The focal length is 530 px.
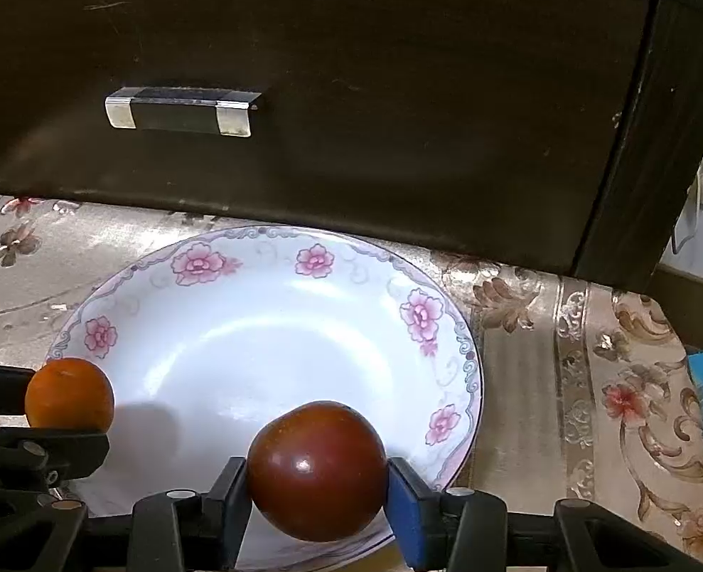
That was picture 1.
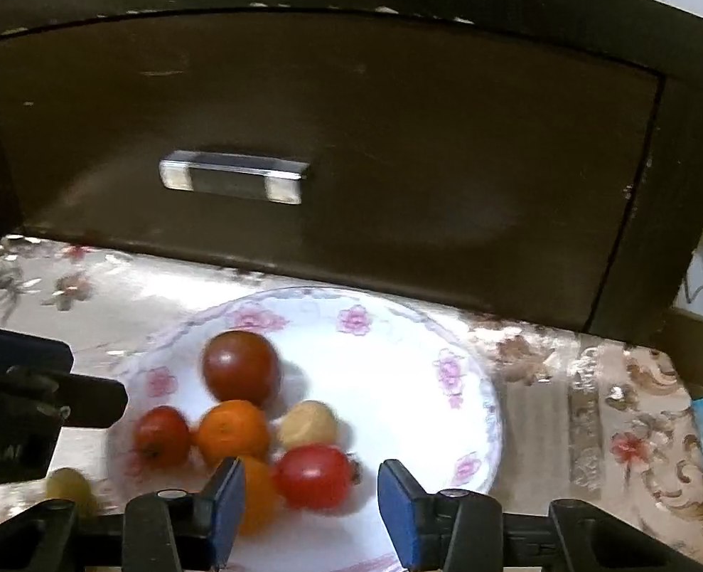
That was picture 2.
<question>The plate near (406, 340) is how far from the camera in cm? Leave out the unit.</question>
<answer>27.9</answer>
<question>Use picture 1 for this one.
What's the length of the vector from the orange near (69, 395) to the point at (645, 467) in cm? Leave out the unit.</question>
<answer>23.5</answer>
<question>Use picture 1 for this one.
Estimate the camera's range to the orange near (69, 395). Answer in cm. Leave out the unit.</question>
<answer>15.6</answer>
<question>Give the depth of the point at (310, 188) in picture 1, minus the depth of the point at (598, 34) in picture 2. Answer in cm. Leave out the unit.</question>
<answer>7.7</answer>
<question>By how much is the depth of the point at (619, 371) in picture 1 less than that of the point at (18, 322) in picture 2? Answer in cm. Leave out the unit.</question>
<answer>7.5</answer>
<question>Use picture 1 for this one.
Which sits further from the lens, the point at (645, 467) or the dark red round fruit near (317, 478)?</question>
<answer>point at (645, 467)</answer>
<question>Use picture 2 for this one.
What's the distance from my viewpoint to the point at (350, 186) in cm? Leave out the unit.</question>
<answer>29.5</answer>
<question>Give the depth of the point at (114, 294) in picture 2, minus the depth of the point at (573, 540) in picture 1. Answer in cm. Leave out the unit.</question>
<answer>26.6</answer>
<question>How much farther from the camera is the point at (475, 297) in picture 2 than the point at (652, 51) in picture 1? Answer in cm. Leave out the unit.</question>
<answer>11.4</answer>
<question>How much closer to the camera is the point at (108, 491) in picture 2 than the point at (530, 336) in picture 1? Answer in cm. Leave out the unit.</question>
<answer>3.6</answer>
